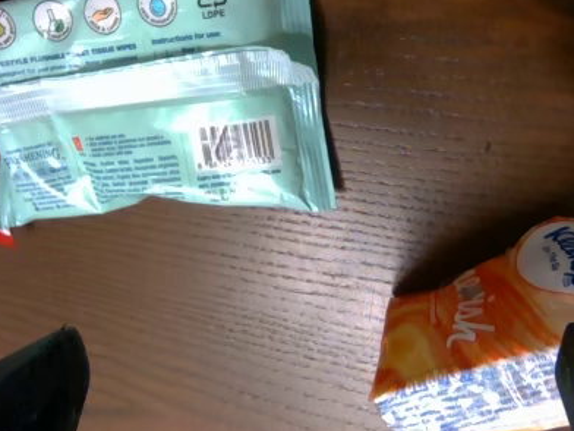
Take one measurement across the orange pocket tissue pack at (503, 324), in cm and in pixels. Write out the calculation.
Physical span ≈ 4.7 cm
Edges: (478, 265), (548, 428)
Span in pixels = √((548 − 478)² + (428 − 265)²) = 177 px
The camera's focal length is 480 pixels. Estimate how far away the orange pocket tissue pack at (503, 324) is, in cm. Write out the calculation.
Distance from the camera = focal length × physical span / span in pixels = 480 × 4.7 / 177 = 12.7 cm
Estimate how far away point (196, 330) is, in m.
0.204
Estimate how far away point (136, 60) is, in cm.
14.9
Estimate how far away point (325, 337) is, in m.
0.187
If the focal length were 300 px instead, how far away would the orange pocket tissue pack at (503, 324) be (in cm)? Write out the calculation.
Distance from the camera = focal length × physical span / span in pixels = 300 × 4.7 / 177 = 8.0 cm
